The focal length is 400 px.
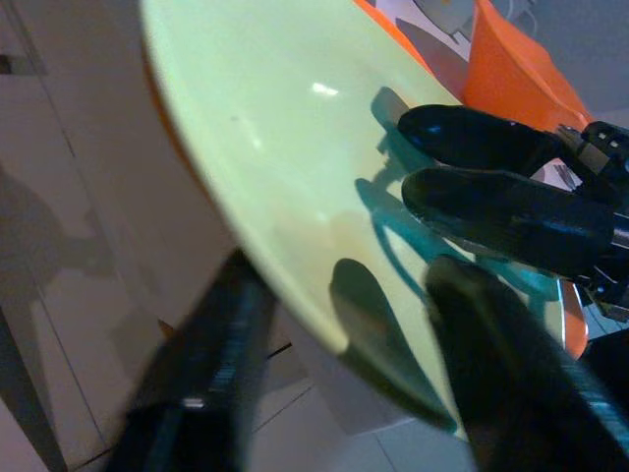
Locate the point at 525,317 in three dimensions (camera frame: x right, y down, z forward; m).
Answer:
(0.037, 0.014, 0.069)

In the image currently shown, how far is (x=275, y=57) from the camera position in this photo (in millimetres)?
134

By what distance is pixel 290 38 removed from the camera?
14.7 cm

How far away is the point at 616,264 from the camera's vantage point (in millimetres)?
110

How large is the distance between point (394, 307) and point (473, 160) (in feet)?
0.349

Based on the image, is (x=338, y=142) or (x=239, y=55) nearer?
(x=239, y=55)

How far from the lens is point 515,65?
0.882ft

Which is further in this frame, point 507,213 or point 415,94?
point 415,94

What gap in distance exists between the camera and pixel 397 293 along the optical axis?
0.121 metres

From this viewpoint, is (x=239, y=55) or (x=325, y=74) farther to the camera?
(x=325, y=74)

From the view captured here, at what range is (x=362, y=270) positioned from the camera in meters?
0.117

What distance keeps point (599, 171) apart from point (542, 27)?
1.634 feet

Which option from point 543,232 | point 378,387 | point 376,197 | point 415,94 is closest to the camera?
point 378,387

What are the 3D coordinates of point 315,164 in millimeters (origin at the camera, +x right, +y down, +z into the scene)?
(0, -25, 131)

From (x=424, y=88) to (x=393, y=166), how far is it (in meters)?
0.079

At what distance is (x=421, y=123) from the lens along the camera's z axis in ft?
0.601

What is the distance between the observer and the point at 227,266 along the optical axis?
75mm

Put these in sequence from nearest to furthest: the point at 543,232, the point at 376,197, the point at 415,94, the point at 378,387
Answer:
the point at 378,387
the point at 543,232
the point at 376,197
the point at 415,94

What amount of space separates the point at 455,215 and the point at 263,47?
0.269 ft

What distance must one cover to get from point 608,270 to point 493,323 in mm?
69

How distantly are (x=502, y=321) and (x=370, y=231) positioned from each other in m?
0.068

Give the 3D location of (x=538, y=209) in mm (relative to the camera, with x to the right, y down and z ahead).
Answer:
(63, -8, 110)

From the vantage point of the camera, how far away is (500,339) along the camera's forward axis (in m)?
0.066
